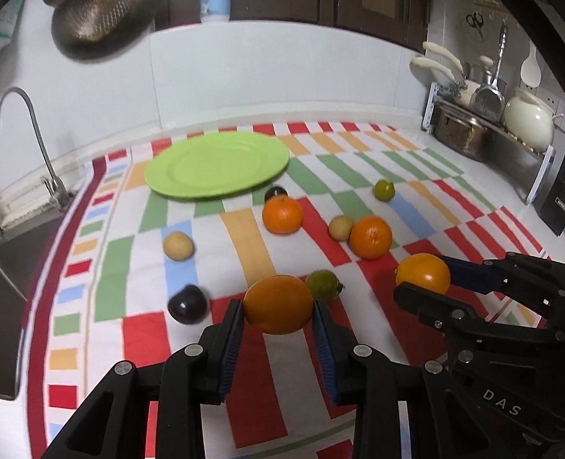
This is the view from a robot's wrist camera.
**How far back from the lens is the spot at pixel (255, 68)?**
Around 40.1 cm.

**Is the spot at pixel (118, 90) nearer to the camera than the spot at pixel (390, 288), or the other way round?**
The spot at pixel (390, 288).

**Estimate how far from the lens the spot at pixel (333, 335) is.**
Around 8.3 cm.

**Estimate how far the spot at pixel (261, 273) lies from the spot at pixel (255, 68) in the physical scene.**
Around 41.0 cm.

